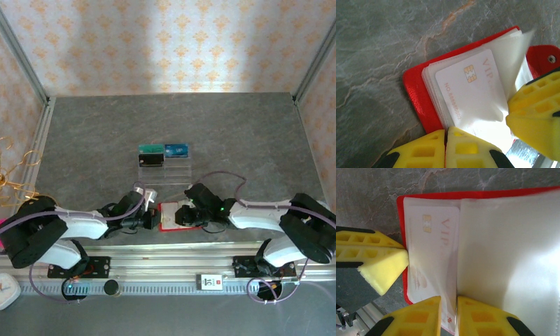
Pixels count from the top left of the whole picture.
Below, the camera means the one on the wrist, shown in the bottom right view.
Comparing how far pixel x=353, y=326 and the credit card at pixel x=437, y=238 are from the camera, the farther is pixel x=353, y=326.
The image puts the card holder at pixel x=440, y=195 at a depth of 93 millimetres.
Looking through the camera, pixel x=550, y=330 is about 66 millimetres away.
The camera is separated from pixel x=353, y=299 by 105 millimetres.
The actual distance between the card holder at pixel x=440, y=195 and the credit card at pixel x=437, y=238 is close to 29 millimetres.
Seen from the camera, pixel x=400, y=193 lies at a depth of 123 millimetres.
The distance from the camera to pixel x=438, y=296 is 86 millimetres.
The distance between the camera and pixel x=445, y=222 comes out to 88 millimetres.
